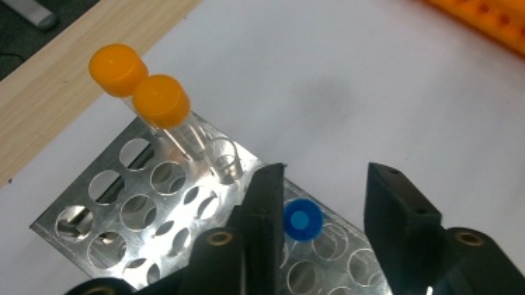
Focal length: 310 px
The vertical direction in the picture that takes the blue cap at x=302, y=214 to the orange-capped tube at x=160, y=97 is up.
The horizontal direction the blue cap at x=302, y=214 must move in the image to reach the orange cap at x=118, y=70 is left.
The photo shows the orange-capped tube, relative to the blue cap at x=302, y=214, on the left.
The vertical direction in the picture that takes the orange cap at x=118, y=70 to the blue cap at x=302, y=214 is down.
